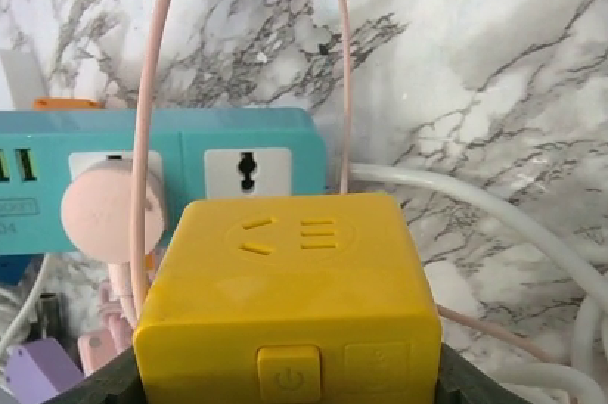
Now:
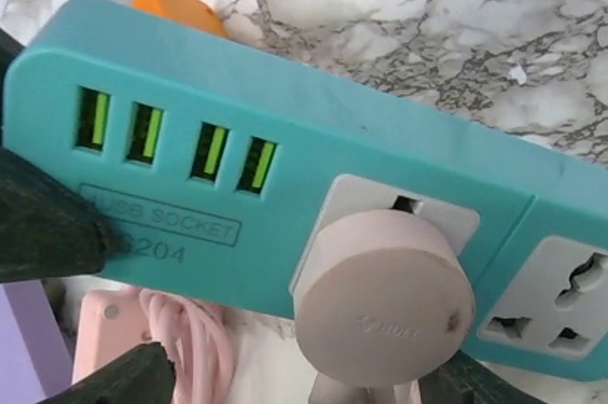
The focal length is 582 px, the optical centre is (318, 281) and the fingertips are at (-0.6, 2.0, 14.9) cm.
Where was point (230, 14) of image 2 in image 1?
[106, 98]
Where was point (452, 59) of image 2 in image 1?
[226, 66]
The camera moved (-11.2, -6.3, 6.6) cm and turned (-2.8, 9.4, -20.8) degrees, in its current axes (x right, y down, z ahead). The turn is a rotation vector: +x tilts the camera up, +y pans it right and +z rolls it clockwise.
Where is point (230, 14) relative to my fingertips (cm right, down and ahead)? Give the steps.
Same point in image 1: (106, 98)
Lens distortion: small
Corrected for the turn = (106, 98) rotated by (2.8, -9.4, 20.8) degrees = (81, -34)
Parallax in x = 81 − 230 = -149 px
Pixels from centre = 81 − 318 = -237 px
Depth = (focal length × move right − pixels from centre × move ahead) / parallax = (582 × (-11.2) − (-237) × 6.6) / (-149) = (-6518.4 − (-1564.2)) / (-149) = -4954.2 / (-149) = 33.2 cm
Right of the camera ≈ -5.0 cm
Down from the camera ≈ -15.5 cm
From the fingertips = (right, down, depth) − fingertips = (-5.0, -15.5, 33.2) − (-0.6, 2.0, 14.9) = (-4.4, -17.5, 18.3) cm
Would closing now pinch that exact spot? no
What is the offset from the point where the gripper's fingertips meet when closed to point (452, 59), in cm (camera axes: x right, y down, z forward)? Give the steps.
Same point in image 1: (226, 66)
Lens distortion: small
Corrected for the turn = (226, 66) rotated by (2.8, -9.4, 20.8) degrees = (217, -11)
Parallax in x = 217 − 452 = -235 px
Pixels from centre = 217 − 318 = -101 px
Depth = (focal length × move right − pixels from centre × move ahead) / parallax = (582 × (-11.2) − (-101) × 6.6) / (-235) = (-6518.4 − (-666.6)) / (-235) = -5851.8 / (-235) = 24.9 cm
Right of the camera = (x − centre x) × depth / focal length = (452 − 318) × 24.9 / 582 = 5.7 cm
Down from the camera = (y − centre y) × depth / focal length = (59 − 281) × 24.9 / 582 = -9.5 cm
From the fingertips = (right, down, depth) − fingertips = (5.7, -9.5, 24.9) − (-0.6, 2.0, 14.9) = (6.3, -11.5, 10.0) cm
Would closing now pinch that exact spot? no
